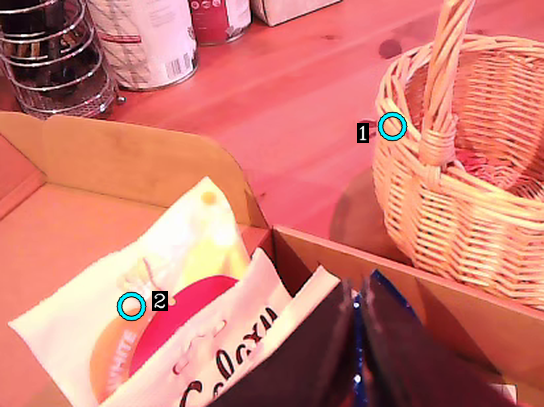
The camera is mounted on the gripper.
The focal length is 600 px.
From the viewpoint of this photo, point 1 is 35 centimetres away.
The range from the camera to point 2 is 29 centimetres.
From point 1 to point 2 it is 18 centimetres.
